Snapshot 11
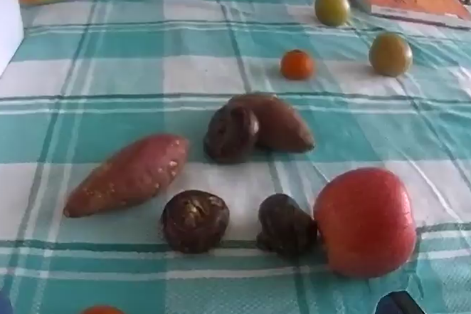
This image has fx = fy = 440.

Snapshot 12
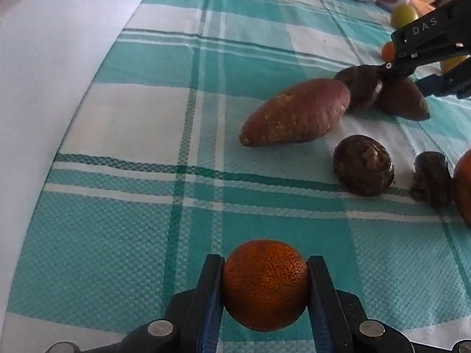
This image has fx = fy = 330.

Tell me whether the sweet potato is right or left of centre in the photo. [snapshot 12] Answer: Right
